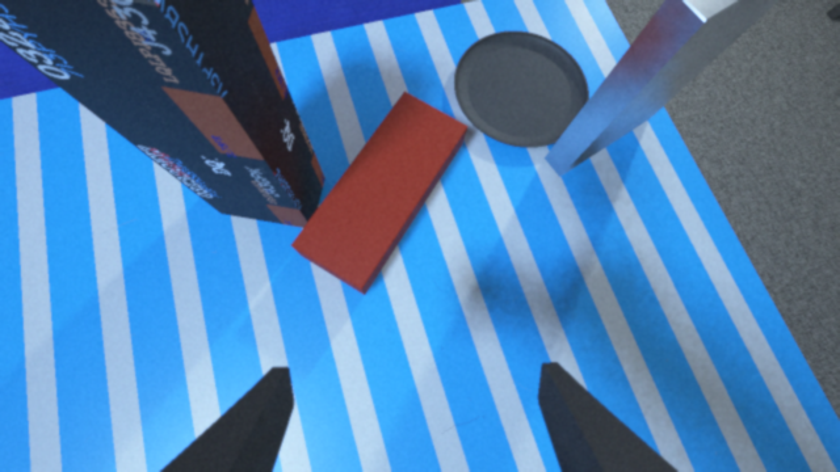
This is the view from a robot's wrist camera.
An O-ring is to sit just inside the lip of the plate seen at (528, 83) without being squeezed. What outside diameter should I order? 0.13 m
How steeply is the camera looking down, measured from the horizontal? 73°
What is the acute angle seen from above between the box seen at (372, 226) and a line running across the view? 59°
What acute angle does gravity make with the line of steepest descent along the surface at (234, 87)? 0°
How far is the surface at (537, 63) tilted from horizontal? 0°
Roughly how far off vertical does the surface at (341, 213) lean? 90°
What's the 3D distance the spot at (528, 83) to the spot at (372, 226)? 0.22 m
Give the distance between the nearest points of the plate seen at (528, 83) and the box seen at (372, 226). 0.02 m
